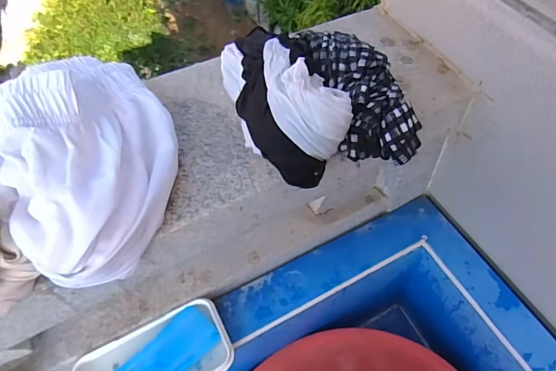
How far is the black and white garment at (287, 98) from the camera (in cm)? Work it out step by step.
Edges: (225, 46), (335, 153)
Physical span ≈ 13.6 cm
Apparent span = √((335 - 225)² + (153 - 46)²) = 153 px
Focal length ≈ 400 px
Depth = focal length · physical span / apparent span = 400 · 13.6 / 153 = 35.6 cm
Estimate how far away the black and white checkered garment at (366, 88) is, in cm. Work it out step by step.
Edges: (340, 32), (399, 164)
Physical span ≈ 13.4 cm
Apparent span = √((399 - 340)² + (164 - 32)²) = 145 px
Depth = focal length · physical span / apparent span = 400 · 13.4 / 145 = 37.0 cm
